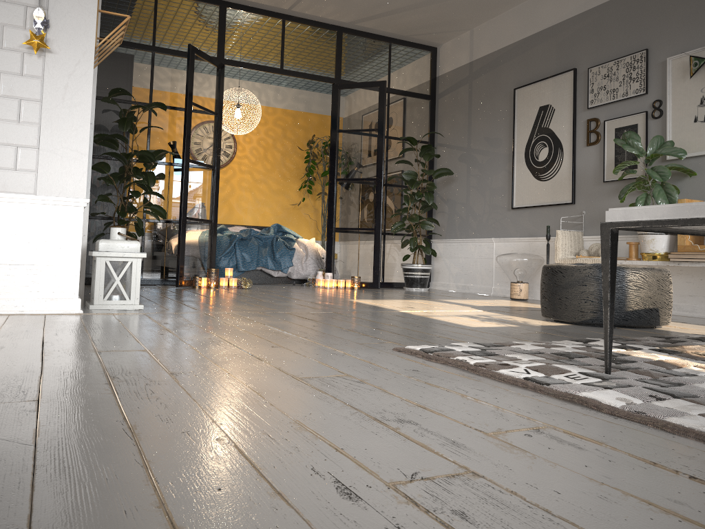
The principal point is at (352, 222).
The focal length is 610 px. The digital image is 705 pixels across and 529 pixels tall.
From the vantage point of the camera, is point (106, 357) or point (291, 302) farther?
point (291, 302)

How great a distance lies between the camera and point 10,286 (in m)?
3.03

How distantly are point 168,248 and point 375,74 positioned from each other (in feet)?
10.3

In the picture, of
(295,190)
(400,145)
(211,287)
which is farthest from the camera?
(295,190)

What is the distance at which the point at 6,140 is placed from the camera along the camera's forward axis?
3028 mm

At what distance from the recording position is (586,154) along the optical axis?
211 inches

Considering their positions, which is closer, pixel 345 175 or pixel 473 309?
pixel 473 309

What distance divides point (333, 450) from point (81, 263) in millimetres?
3089

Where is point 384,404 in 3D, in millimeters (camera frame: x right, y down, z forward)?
(74, 419, 1404)

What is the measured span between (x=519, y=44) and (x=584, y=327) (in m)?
3.80

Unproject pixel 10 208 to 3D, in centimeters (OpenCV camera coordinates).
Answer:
(-171, -7, 305)

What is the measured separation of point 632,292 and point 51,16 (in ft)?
11.1

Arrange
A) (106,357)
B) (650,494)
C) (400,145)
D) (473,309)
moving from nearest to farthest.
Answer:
(650,494) < (106,357) < (473,309) < (400,145)

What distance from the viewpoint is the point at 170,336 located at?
241 cm

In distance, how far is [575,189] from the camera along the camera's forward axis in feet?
17.9

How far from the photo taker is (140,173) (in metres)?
5.61

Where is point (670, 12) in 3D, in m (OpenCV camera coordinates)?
(2.46, -1.62, 4.70)

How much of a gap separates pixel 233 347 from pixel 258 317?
3.46ft

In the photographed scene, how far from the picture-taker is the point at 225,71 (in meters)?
8.81

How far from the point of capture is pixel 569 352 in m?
2.16

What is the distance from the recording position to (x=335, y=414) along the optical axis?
4.27 feet

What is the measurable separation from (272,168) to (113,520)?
8778mm

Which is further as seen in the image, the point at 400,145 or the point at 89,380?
the point at 400,145
